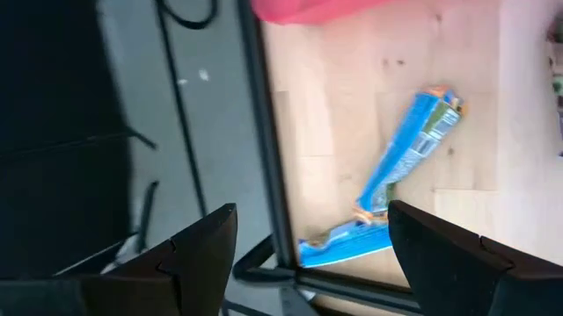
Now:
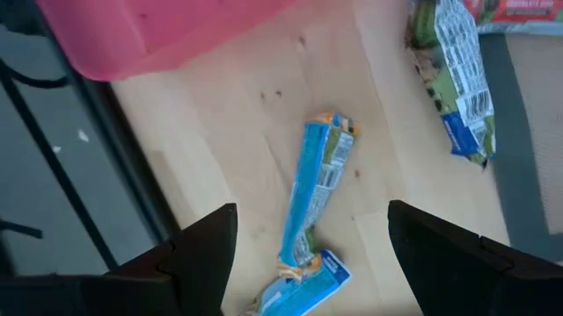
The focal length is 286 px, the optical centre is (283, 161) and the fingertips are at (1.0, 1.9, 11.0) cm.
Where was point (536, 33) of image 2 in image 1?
out of view
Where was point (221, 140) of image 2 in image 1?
[337, 92]
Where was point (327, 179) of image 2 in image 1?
[422, 146]
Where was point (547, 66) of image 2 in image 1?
out of view
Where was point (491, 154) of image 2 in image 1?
out of view
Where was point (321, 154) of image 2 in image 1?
[423, 123]
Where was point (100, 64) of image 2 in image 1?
[270, 9]
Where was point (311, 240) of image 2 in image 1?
[389, 196]
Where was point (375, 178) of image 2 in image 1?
[466, 160]
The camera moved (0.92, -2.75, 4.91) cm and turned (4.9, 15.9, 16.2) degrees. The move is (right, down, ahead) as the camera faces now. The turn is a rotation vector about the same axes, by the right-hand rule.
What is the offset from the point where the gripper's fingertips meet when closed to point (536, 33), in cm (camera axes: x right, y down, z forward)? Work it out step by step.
Match in image 1: out of view, so can't triangulate
Estimated depth ≈ 17.6 cm
Right of the camera ≈ 15.7 cm
Down from the camera ≈ -8.0 cm
From the fingertips = (right, down, depth) - fingertips = (15.7, -8.0, 17.6) - (1.0, 1.9, 11.0) = (14.7, -9.9, 6.6) cm
Between the fingers? no
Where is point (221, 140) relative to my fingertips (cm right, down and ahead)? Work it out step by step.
Match in image 1: (337, 92)
Lens distortion: small
With the camera's turn undone = (337, 92) rotated by (-4.9, -15.9, -16.2) degrees = (240, 117)
Disparity in y = 117 - 140 = -23 px
Pixels from centre = 117 - 161 = -44 px
Depth = (focal length × move down - pixels from centre × move ahead) / disparity = (286 × (-2.75) - (-44) × 4.91) / (-23) = (-786.5 - (-216.04)) / (-23) = -570.46 / (-23) = 24.8 cm
Right of the camera = (x - centre x) × depth / focal length = (221 - 283) × 24.8 / 286 = -5.4 cm
Down from the camera = (y - centre y) × depth / focal length = (140 - 161) × 24.8 / 286 = -1.8 cm
From the fingertips = (right, down, depth) - fingertips = (-5.4, -1.8, 24.8) - (1.0, 1.9, 11.0) = (-6.4, -3.7, 13.8) cm
Between the fingers? no
